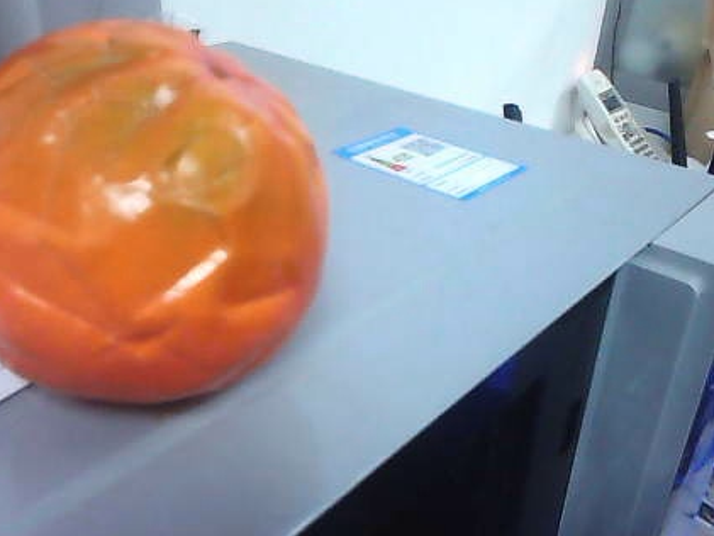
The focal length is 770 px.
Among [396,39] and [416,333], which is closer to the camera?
[416,333]

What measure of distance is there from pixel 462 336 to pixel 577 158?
0.141 m

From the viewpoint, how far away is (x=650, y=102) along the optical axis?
3.533 ft

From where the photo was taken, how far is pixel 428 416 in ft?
0.549

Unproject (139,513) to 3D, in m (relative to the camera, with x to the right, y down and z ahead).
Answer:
(-0.040, 0.045, 0.141)

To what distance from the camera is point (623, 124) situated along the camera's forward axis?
894mm

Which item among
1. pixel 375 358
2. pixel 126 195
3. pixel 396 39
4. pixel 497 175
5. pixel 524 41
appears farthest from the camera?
pixel 524 41

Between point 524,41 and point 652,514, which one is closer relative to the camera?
point 652,514

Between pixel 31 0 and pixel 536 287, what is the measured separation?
1.888ft

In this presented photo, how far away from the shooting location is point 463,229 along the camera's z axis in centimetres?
24.6

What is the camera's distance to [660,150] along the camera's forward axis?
3.004 feet

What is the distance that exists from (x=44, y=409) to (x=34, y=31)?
57.6cm

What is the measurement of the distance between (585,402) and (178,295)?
0.594ft

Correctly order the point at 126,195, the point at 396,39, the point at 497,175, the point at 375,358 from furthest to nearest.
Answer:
1. the point at 396,39
2. the point at 497,175
3. the point at 375,358
4. the point at 126,195

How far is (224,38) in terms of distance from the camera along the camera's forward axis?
0.557 m

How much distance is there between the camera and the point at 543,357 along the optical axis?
0.213 meters

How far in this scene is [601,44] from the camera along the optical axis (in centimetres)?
96.6

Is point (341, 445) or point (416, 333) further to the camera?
point (416, 333)

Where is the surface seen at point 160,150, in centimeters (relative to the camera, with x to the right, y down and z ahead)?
(-3.4, -2.0, 13.6)

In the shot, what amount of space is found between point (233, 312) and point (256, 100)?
43 millimetres

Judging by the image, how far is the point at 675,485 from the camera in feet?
0.936

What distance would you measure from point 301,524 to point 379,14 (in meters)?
0.579

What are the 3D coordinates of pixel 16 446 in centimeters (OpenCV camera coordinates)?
(-6.7, 3.5, 15.4)
